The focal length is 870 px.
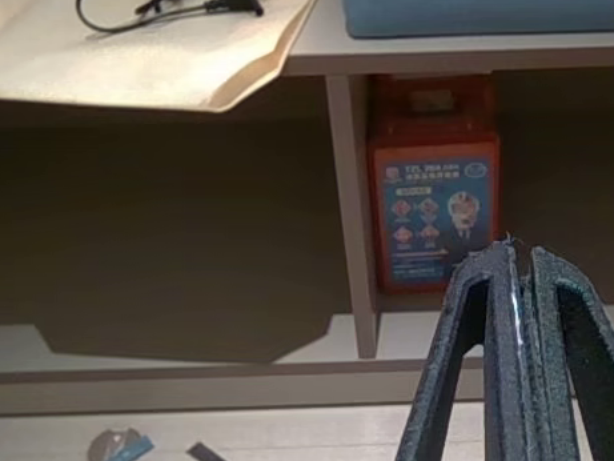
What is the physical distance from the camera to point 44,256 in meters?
1.135

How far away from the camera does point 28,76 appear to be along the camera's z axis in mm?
746

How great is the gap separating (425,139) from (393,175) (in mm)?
51

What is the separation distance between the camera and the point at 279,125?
1.294 m

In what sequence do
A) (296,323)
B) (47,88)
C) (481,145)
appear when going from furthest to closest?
1. (296,323)
2. (481,145)
3. (47,88)

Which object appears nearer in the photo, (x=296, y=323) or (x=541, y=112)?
(x=296, y=323)

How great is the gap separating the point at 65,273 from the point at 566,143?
685mm

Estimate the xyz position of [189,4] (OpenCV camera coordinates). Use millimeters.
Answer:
(-100, -200, 824)

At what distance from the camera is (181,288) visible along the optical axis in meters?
1.059

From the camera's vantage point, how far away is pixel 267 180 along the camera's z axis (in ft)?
3.931

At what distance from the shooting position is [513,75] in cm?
124.0

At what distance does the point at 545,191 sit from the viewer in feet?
3.673

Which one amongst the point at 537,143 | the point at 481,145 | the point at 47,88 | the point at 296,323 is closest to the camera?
the point at 47,88

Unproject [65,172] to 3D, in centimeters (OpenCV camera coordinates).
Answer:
(-32.5, -7.6, 126.9)

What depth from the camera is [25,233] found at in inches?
46.32

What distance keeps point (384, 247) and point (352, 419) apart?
7.75 inches

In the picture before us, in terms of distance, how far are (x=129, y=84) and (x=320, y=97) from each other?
23.18 inches

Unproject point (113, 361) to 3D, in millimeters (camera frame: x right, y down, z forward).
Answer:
(-208, 147, 983)

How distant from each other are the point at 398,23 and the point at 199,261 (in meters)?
0.462

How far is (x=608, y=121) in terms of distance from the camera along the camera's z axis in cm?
122.2

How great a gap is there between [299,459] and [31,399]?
311 mm

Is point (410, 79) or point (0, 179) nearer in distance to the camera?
point (410, 79)

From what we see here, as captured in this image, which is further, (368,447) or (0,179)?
(0,179)
